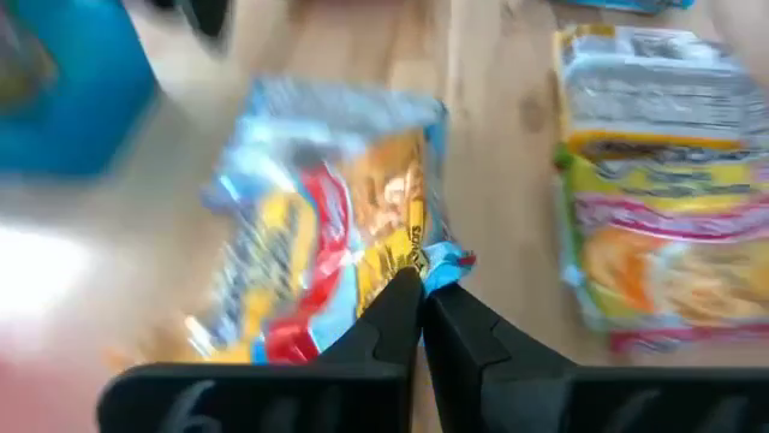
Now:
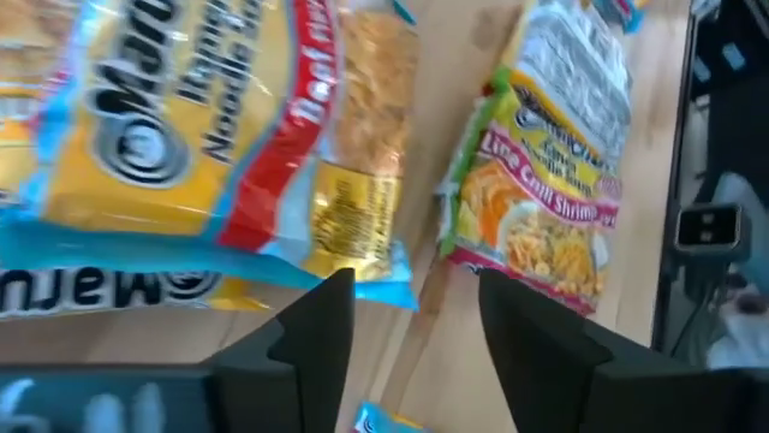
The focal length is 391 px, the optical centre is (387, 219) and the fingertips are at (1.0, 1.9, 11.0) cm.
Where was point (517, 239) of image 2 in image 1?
[681, 291]
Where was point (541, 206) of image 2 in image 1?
[690, 241]
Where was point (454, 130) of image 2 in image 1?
[549, 215]
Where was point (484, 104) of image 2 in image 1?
[562, 181]
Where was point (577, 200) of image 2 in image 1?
[736, 209]
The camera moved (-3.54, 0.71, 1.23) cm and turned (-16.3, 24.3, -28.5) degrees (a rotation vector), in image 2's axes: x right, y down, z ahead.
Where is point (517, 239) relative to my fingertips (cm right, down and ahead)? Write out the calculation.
In image 1: (681, 291)
Lens distortion: small
Without the rotation = (681, 291) rotated by (16.3, -24.3, 28.5) degrees = (444, 248)
Shift in x = 444 − 517 = -73 px
Pixels from centre = 444 − 387 = 57 px
Depth = (focal length × move right − pixels from centre × move ahead) / shift = (391 × (-3.54) − 57 × 1.23) / (-73) = (-1384.14 − 70.11) / (-73) = -1454.25 / (-73) = 19.9 cm
Right of the camera = (x − centre x) × depth / focal length = (517 − 387) × 19.9 / 391 = 6.6 cm
Down from the camera = (y − centre y) × depth / focal length = (239 − 219) × 19.9 / 391 = 1.0 cm
Offset = (right, down, depth) − fingertips = (6.6, 1.0, 19.9) − (1.0, 1.9, 11.0) = (5.6, -0.9, 8.9) cm
Would the fingertips close on that exact spot? no
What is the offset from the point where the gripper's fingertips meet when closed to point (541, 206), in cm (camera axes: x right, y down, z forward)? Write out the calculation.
In image 1: (690, 241)
Lens distortion: small
Without the rotation = (690, 241) rotated by (16.3, -24.3, 28.5) degrees = (471, 217)
Shift in x = 471 − 541 = -70 px
Pixels from centre = 471 − 387 = 84 px
Depth = (focal length × move right − pixels from centre × move ahead) / shift = (391 × (-3.54) − 84 × 1.23) / (-70) = (-1384.14 − 103.32) / (-70) = -1487.46 / (-70) = 21.2 cm
Right of the camera = (x − centre x) × depth / focal length = (541 − 387) × 21.2 / 391 = 8.3 cm
Down from the camera = (y − centre y) × depth / focal length = (206 − 219) × 21.2 / 391 = -0.7 cm
Offset = (right, down, depth) − fingertips = (8.3, -0.7, 21.2) − (1.0, 1.9, 11.0) = (7.3, -2.6, 10.2) cm
Would the fingertips close on that exact spot? no
